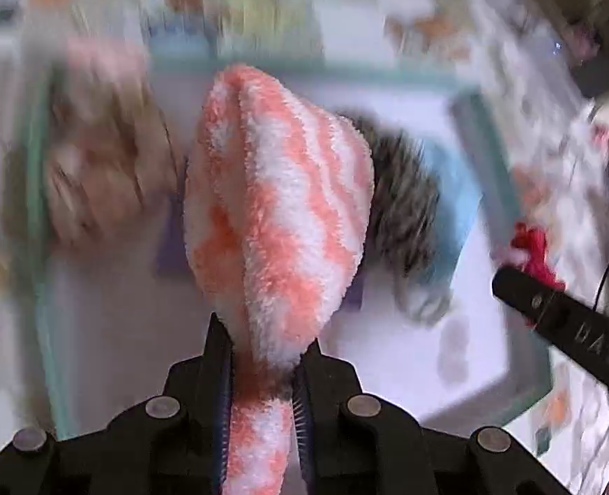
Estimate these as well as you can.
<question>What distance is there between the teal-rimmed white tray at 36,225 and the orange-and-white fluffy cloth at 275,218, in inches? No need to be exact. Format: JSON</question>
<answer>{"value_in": 5}</answer>
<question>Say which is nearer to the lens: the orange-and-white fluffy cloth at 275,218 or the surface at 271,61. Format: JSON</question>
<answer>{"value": "orange-and-white fluffy cloth at 275,218"}</answer>
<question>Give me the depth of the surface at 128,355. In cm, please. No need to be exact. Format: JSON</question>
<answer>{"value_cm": 18}</answer>
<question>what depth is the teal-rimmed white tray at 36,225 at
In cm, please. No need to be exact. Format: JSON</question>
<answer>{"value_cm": 16}</answer>
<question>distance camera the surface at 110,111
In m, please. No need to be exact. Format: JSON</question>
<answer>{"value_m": 0.17}</answer>
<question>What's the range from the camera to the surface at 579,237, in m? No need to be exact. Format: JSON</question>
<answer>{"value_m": 0.37}</answer>
